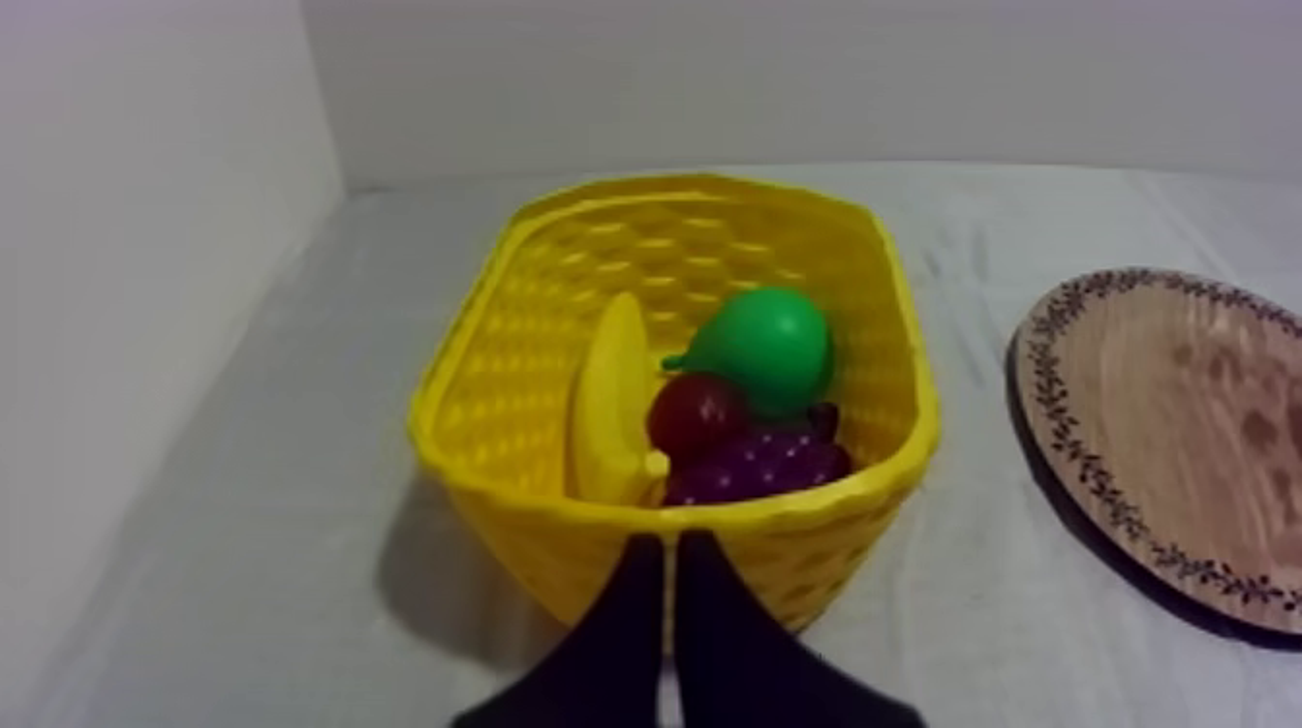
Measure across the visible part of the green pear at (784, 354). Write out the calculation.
Physical size: about 6.8 cm
Edge pixels: (709, 319), (832, 377)
Apparent size = sqrt((832 - 709)^2 + (377 - 319)^2) = 136 px
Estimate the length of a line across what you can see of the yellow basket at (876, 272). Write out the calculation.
Physical size: about 19.1 cm
Edge pixels: (413, 396), (938, 405)
Apparent size = sqrt((938 - 413)^2 + (405 - 396)^2) = 525 px
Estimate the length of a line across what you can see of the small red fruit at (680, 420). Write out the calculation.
Physical size: about 4.7 cm
Edge pixels: (650, 440), (733, 386)
Apparent size = sqrt((733 - 650)^2 + (440 - 386)^2) = 99 px
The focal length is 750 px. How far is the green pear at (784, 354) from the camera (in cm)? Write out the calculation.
Distance = focal length * physical size / apparent size = 750 * 6.8 / 136 = 37.5 cm
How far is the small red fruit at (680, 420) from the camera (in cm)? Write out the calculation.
Distance = focal length * physical size / apparent size = 750 * 4.7 / 99 = 35.6 cm
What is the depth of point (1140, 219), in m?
0.52
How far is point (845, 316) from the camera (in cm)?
36.5
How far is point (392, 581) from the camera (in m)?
0.34
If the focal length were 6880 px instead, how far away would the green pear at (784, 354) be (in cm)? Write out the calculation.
Distance = focal length * physical size / apparent size = 6880 * 6.8 / 136 = 344.0 cm
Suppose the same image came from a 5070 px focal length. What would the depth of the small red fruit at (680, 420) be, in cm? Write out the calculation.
Distance = focal length * physical size / apparent size = 5070 * 4.7 / 99 = 240.7 cm
